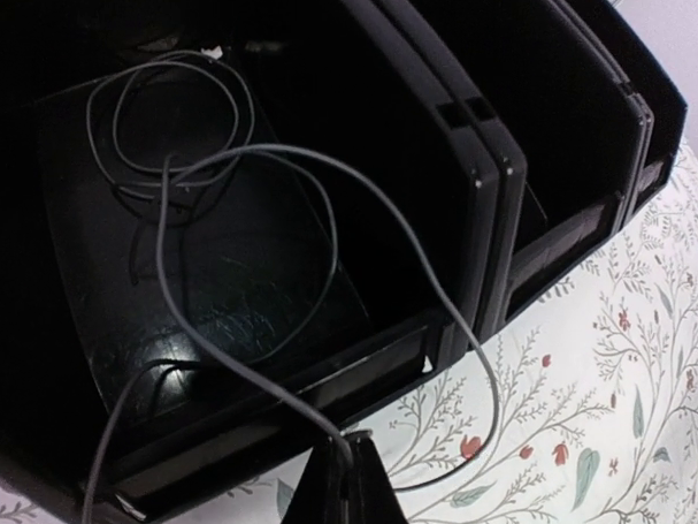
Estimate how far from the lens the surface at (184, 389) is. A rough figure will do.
~0.11 m.
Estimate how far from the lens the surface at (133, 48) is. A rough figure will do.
~0.13 m.
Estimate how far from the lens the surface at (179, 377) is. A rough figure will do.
~0.12 m.
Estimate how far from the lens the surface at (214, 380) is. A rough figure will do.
~0.12 m.
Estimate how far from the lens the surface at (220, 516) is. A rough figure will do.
~0.11 m.
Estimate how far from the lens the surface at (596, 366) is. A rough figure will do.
~0.18 m.
